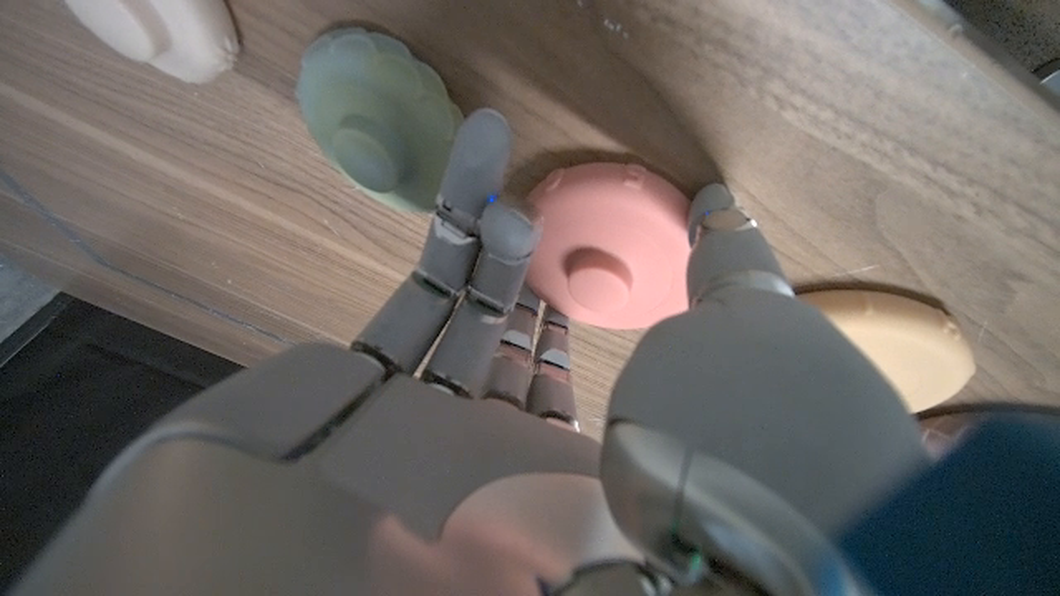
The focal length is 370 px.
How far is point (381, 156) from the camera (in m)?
0.129
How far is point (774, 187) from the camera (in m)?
0.126
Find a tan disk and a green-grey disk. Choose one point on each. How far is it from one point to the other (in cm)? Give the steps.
Tan disk: at (895, 338), depth ≈ 14.1 cm
Green-grey disk: at (378, 113), depth ≈ 12.3 cm
Gap in the image plane ≈ 20.2 cm
Depth gap = 14.1 - 12.3 = 1.8 cm
Straight-line distance = sqrt(gap in the image plane^2 + depth gap^2) = sqrt(20.2^2 + 1.8^2) = 20.3 cm
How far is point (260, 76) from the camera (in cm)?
15.1
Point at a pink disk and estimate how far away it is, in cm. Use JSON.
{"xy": [611, 262], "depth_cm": 13.2}
